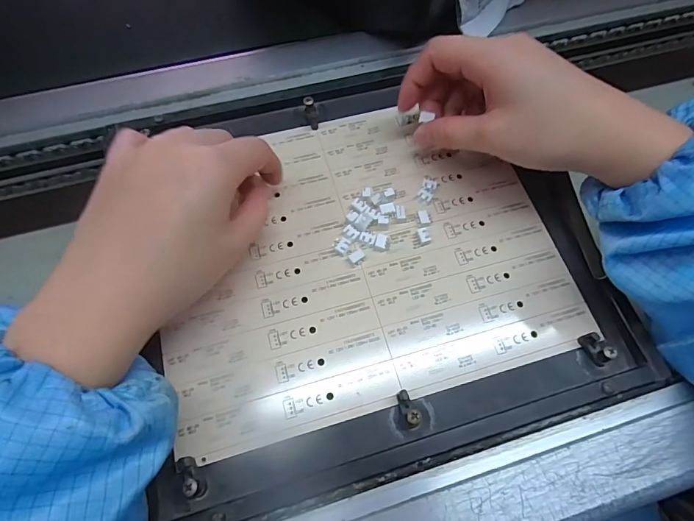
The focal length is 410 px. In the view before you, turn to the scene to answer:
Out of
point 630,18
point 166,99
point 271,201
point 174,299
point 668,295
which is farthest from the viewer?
point 630,18

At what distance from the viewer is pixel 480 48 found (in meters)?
0.227

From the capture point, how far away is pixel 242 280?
264 mm

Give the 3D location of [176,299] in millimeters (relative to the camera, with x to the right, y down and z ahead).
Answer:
(-80, 19, 195)

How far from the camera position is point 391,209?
11.04 inches

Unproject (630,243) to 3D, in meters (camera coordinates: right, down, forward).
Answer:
(0.146, -0.008, 0.212)

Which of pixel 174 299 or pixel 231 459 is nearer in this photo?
pixel 174 299

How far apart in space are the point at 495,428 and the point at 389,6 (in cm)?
31.9

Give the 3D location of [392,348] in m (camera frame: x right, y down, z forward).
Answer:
(0.028, 0.053, 0.250)

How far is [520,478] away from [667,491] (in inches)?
3.02

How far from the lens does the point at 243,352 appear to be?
0.248 meters

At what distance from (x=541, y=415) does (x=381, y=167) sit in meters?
0.189

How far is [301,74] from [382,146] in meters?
0.090

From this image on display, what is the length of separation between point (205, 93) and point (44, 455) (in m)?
0.265

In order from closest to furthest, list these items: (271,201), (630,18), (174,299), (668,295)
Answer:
(174,299) < (668,295) < (271,201) < (630,18)

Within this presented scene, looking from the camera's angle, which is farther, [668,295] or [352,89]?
[352,89]

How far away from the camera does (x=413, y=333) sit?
254 mm

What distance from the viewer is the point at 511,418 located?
229 mm

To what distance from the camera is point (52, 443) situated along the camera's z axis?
13.8cm

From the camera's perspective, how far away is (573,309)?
263mm

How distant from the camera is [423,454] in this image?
0.748 feet

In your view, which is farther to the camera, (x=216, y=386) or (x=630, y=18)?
(x=630, y=18)
